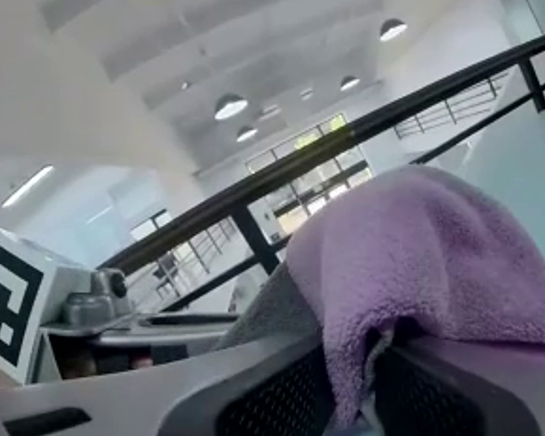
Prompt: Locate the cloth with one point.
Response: [421, 261]

